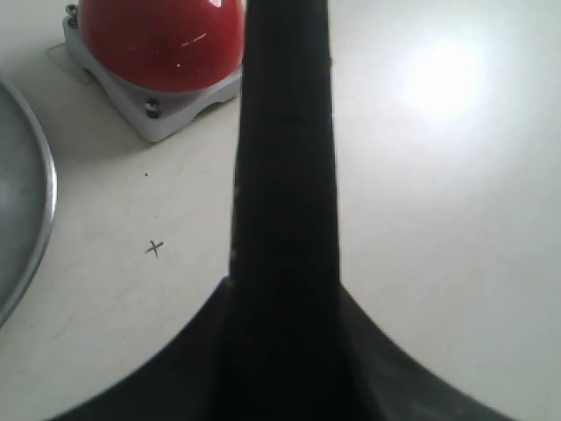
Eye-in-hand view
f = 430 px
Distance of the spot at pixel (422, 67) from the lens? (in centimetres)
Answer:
36.8 cm
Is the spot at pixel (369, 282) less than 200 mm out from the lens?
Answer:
no
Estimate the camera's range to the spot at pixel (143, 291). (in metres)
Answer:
0.223 m
